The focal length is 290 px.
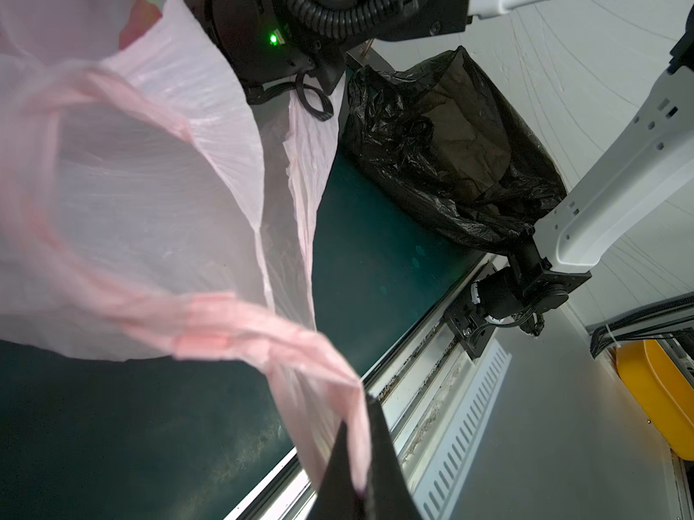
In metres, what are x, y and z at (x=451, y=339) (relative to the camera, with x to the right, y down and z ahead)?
(0.140, 0.099, 0.384)

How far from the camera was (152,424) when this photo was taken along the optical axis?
0.649 ft

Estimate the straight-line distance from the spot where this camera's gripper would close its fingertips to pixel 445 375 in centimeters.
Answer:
28.9

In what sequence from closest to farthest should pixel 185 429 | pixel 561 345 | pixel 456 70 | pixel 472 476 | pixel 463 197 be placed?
pixel 185 429 < pixel 472 476 < pixel 456 70 < pixel 463 197 < pixel 561 345

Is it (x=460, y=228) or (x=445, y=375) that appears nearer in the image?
(x=445, y=375)

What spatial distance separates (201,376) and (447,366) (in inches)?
10.70

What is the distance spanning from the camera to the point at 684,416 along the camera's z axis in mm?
550

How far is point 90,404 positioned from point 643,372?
88.6 cm

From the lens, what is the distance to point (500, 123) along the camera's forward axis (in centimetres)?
39.6

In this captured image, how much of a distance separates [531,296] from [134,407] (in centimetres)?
42.6

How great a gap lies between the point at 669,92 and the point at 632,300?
1.655 feet

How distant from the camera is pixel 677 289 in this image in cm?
50.5

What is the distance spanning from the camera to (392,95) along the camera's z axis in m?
0.43

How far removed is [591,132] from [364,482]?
0.71 meters

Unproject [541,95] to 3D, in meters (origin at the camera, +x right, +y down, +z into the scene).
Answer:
(0.395, -0.311, 0.559)

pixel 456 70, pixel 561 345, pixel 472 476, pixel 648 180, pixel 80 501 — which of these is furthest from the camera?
pixel 561 345

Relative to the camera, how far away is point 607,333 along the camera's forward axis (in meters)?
0.59

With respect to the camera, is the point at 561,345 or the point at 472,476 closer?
the point at 472,476

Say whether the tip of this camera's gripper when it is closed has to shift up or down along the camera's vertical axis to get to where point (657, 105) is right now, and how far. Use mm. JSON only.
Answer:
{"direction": "up", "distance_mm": 169}

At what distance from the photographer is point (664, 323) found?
51.3cm

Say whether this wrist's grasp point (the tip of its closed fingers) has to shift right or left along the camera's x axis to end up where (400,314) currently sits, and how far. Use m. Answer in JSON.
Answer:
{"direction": "right", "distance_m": 0.061}

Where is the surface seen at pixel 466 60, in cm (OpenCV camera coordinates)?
(16.4, -25.6, 38.2)

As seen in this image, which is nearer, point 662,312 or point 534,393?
point 534,393

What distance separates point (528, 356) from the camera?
0.46 meters

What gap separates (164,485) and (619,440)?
68.1 centimetres

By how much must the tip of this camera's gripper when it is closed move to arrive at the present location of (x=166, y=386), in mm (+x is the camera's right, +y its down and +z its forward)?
(-129, 33, 114)

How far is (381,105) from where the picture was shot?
43.2 cm
